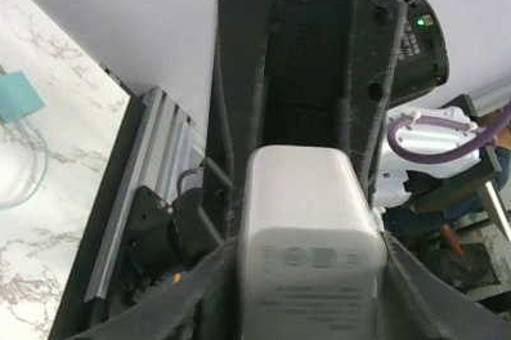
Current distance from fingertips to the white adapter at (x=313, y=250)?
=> 0.037 metres
